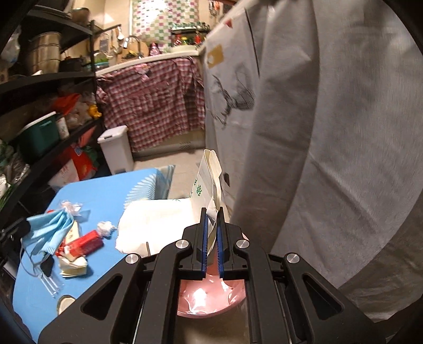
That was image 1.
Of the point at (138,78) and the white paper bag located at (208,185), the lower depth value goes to the white paper bag located at (208,185).
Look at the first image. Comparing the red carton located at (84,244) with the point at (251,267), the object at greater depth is the red carton located at (84,244).
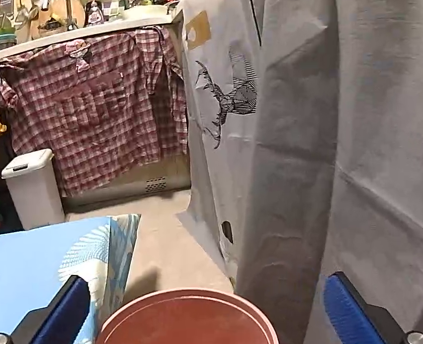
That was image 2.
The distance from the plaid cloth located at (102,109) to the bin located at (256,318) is 43.6 inches.
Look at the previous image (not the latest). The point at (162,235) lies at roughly 5.4 inches from the camera.
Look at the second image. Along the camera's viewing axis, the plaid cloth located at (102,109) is 48.8 inches out.
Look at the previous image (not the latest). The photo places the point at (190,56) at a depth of 37.5 inches.
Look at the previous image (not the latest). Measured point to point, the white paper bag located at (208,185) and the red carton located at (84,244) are 13.2 inches apart.
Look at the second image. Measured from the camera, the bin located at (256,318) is 15.5 inches away.
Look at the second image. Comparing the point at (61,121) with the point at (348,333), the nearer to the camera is the point at (348,333).
